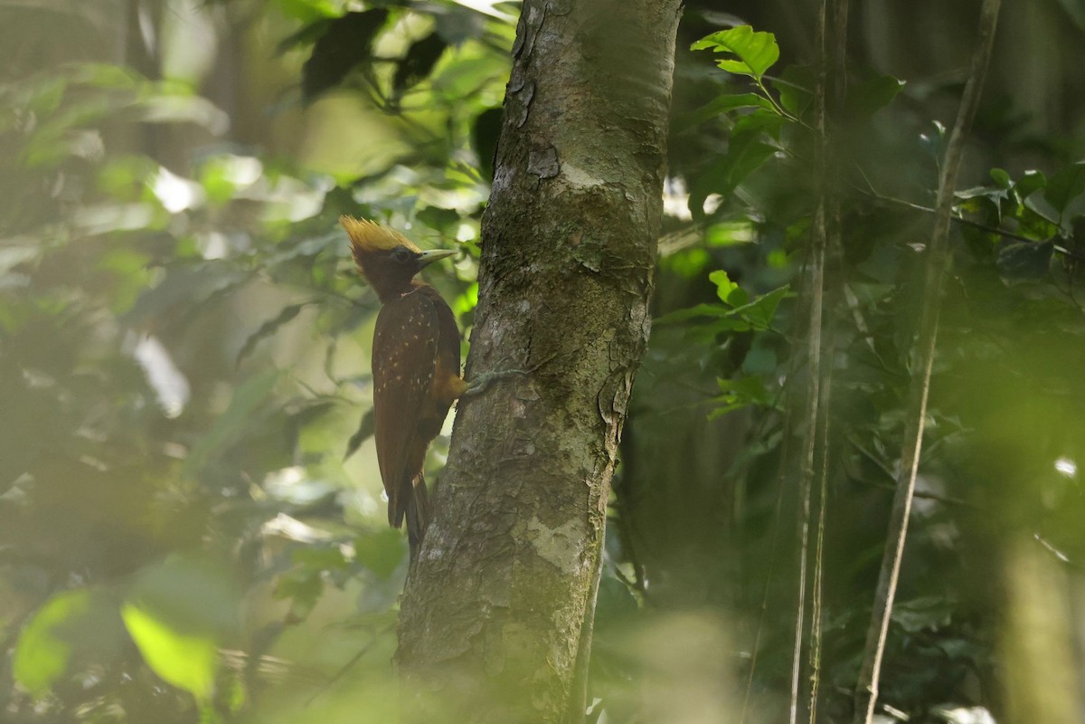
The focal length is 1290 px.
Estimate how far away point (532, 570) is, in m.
0.608
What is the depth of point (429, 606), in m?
0.611
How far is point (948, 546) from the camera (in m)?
0.877
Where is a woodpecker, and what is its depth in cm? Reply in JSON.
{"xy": [408, 366], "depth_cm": 88.0}
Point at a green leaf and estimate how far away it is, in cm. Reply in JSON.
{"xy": [48, 642], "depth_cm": 68.5}
